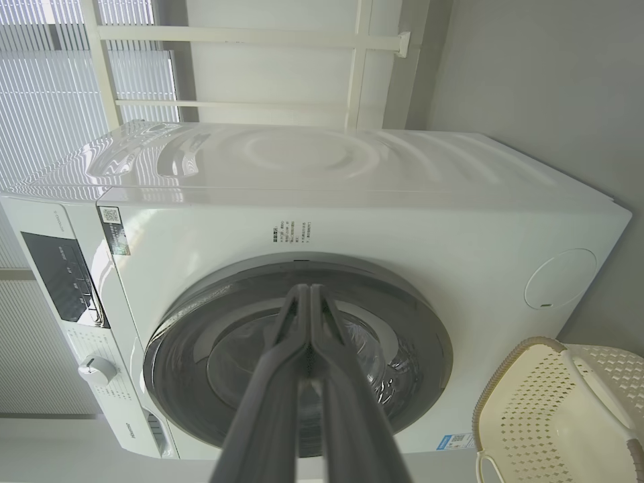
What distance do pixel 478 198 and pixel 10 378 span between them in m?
2.292

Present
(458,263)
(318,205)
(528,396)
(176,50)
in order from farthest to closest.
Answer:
(176,50)
(528,396)
(458,263)
(318,205)

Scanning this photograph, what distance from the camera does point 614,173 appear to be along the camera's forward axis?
0.468 meters

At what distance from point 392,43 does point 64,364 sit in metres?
2.044

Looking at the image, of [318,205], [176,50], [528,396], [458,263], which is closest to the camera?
[318,205]

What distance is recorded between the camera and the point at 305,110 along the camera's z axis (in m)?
1.095

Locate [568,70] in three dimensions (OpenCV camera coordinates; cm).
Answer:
(40.1, -28.0, 54.0)

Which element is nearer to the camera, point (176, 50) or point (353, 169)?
point (353, 169)

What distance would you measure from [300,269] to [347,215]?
3.34 inches

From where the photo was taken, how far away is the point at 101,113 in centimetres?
104.9

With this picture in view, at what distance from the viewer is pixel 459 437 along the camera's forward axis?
0.697m

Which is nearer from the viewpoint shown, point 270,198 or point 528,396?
point 270,198

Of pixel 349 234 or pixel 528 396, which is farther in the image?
pixel 528 396

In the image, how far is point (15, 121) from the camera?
3.342 ft

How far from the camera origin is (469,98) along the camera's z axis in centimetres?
80.4

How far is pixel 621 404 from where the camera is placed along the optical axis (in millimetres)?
343

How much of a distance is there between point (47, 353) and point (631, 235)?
2147mm

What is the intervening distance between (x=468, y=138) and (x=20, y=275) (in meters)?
1.755

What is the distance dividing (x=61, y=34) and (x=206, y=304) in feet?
3.703

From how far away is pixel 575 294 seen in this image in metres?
0.489

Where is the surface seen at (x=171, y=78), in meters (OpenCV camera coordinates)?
(-0.488, -0.527, 1.009)

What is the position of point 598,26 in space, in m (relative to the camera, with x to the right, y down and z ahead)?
(0.409, -0.318, 0.481)

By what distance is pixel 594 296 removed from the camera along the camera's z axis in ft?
1.637
